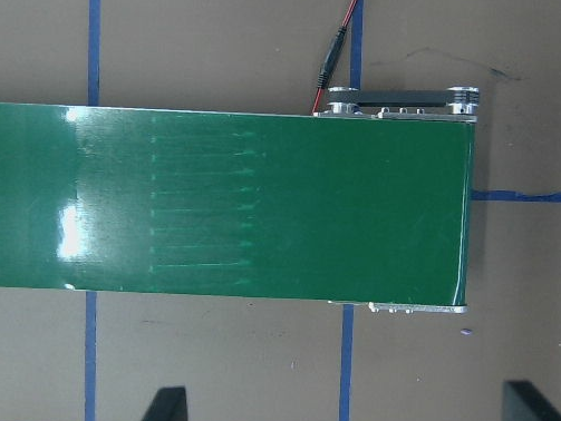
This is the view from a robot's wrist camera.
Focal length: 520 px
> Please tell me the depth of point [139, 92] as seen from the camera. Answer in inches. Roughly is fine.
~19 inches
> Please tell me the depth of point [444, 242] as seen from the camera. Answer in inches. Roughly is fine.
~16 inches
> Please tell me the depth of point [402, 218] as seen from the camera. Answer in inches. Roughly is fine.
~16 inches
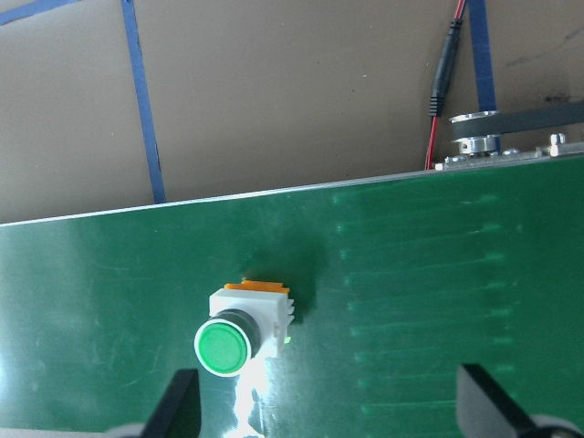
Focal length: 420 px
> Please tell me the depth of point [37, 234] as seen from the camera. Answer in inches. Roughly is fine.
~11 inches
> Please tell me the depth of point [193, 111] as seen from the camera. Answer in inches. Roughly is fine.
~12 inches
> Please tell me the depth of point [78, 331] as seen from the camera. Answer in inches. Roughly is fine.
~11 inches
